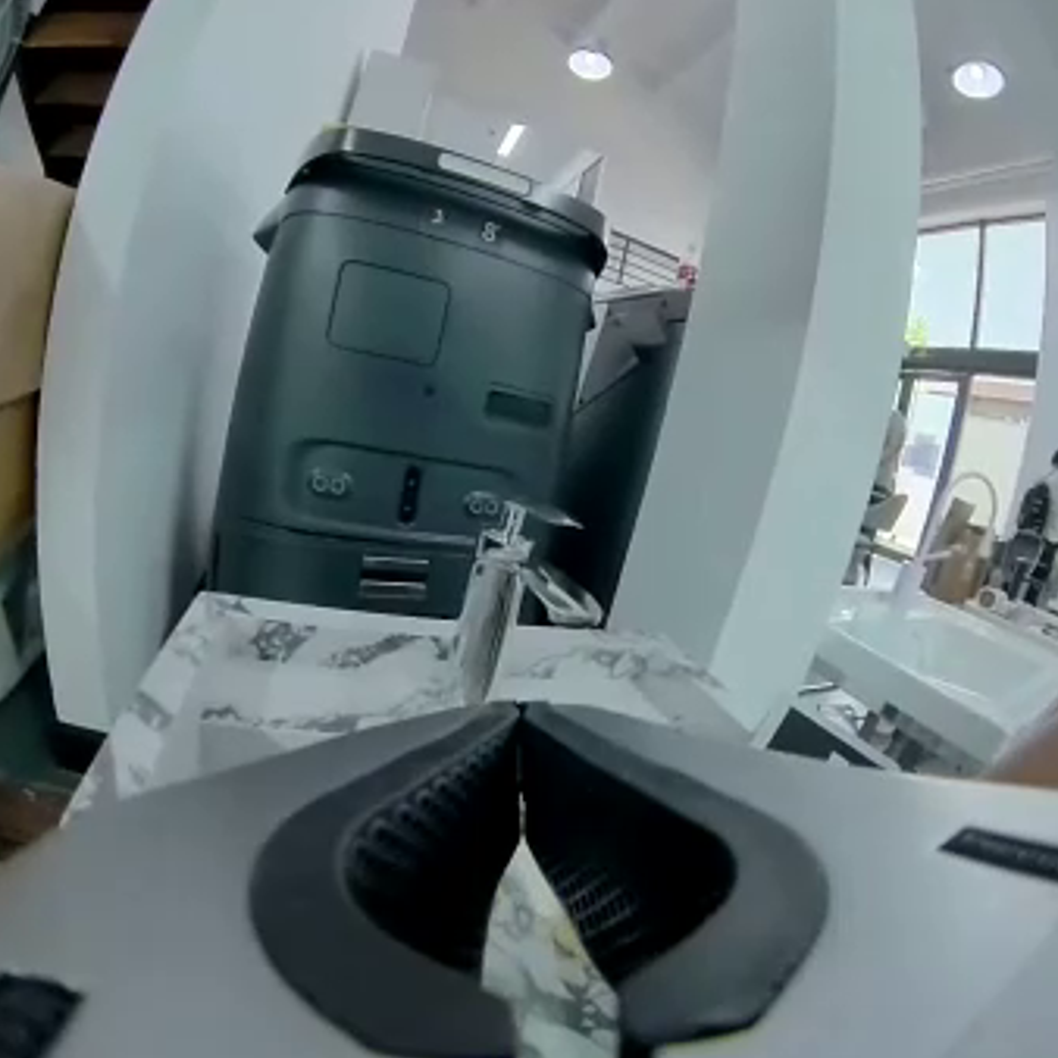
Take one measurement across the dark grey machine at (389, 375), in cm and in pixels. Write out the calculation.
Physical span: about 50.7 cm
Endpoints: (245, 353), (573, 405)
Span in the image = sqrt((573 - 245)^2 + (405 - 353)^2) = 332 px
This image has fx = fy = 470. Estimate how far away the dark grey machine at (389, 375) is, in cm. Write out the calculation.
Distance = focal length * physical span / span in the image = 470 * 50.7 / 332 = 71.8 cm
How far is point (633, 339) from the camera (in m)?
1.013
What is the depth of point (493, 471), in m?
0.727
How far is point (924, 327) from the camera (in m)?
4.441
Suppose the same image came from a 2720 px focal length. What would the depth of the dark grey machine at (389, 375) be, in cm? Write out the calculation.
Distance = focal length * physical span / span in the image = 2720 * 50.7 / 332 = 415.4 cm
